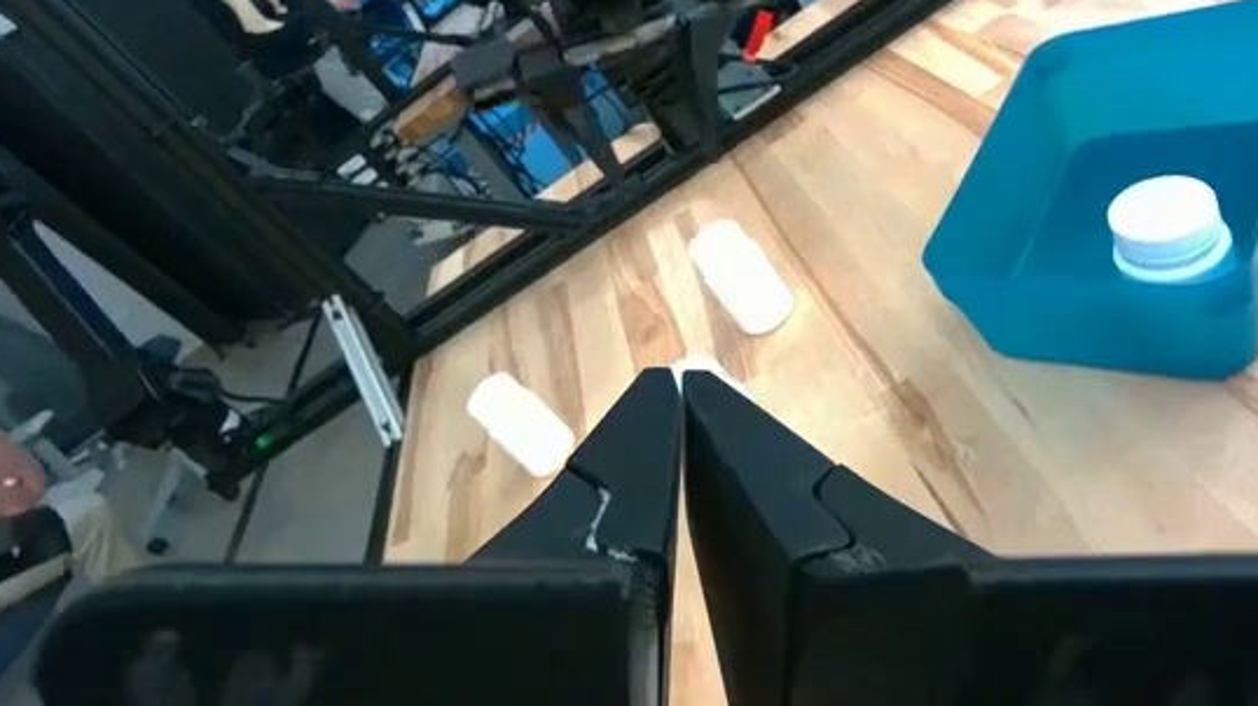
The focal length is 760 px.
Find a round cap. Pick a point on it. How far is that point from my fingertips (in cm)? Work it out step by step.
Where the fingertips would meet: at (693, 410), depth ≈ 10.9 cm
Round cap: at (1172, 237), depth ≈ 28.7 cm
Ahead = object depth - fingertip depth = 28.7 - 10.9 = 17.8 cm
Right of the fingertips ≈ 20.0 cm
Down from the fingertips ≈ -3.5 cm
Straight-line distance = sqrt(ahead^2 + right^2 + down^2) = sqrt(17.8^2 + 20.0^2 + (-3.5)^2) = 27.0 cm
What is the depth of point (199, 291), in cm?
364.8
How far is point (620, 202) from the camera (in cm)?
71.9
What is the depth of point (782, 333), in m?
0.486
